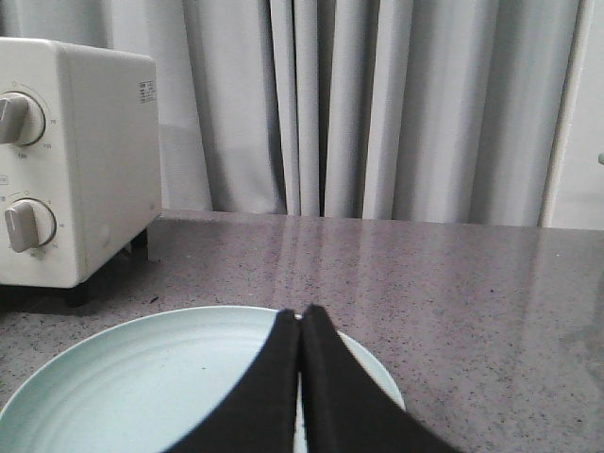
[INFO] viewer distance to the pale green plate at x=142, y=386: 28 centimetres
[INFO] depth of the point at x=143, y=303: 40 centimetres
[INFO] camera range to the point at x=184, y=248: 53 centimetres
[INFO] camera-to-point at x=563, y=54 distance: 64 centimetres
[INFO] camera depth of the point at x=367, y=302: 42 centimetres
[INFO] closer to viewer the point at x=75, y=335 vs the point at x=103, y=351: The point at x=103, y=351
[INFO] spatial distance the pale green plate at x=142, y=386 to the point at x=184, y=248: 26 centimetres
